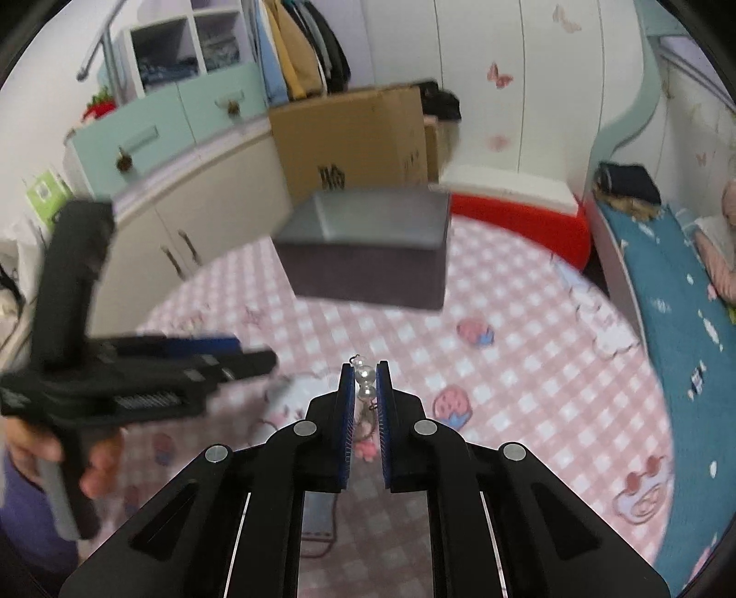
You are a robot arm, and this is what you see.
> What's the depth to pixel x=546, y=245?
A. 85.7in
B. 41.7in
C. 59.7in
B
> 15in — is pixel x=474, y=291 closer than that to the camera?
A. Yes
B. No
A
> Quick one: depth of pixel x=244, y=411?
A. 4.0in
B. 7.7in
C. 28.6in
D. 14.9in
B
> Range to pixel x=480, y=242?
A. 7.0in
B. 30.8in
C. 18.8in
D. 11.5in
D
